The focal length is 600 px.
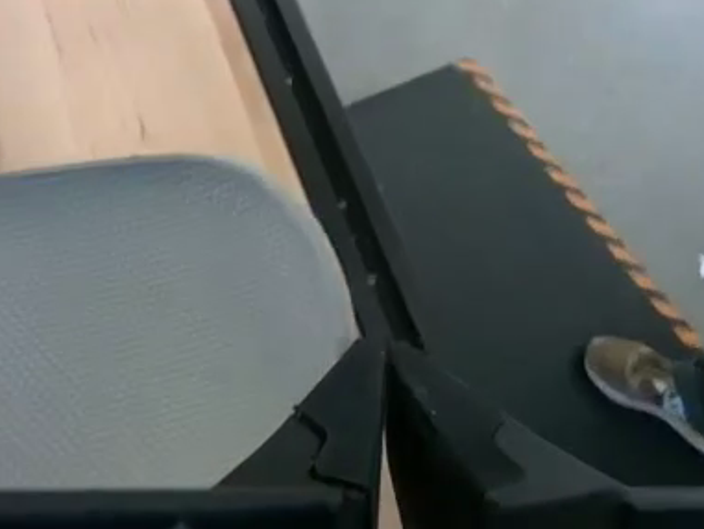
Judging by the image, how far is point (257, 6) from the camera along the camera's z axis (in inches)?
7.22

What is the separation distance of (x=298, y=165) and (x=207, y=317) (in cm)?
5.0

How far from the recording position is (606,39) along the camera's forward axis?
1416 millimetres

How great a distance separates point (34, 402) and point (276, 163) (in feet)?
0.271

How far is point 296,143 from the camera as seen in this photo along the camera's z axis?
165 millimetres

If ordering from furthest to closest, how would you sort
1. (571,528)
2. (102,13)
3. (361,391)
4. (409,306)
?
(102,13) → (409,306) → (361,391) → (571,528)

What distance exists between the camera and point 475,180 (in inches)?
40.40

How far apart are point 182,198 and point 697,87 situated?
155.3cm

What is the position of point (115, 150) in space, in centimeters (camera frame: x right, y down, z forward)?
(-6.2, -3.0, 15.4)

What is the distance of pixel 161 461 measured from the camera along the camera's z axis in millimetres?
126

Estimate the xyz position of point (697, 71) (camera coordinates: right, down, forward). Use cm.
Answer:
(80.5, -45.1, 141.8)

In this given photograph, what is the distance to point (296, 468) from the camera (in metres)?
0.061

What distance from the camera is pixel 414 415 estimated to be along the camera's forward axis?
80 mm

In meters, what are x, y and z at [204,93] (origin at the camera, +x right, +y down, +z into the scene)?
(-0.042, -0.048, 0.167)

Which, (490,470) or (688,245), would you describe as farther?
(688,245)

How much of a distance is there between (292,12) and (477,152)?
35.72 inches

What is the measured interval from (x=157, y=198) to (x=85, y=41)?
2.36 inches

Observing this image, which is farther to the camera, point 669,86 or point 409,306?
point 669,86

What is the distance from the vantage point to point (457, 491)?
6.4cm

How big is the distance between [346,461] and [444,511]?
0.047 ft

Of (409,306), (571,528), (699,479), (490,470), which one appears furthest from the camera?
(699,479)

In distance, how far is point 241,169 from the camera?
0.149m

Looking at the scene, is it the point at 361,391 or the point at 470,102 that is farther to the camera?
the point at 470,102
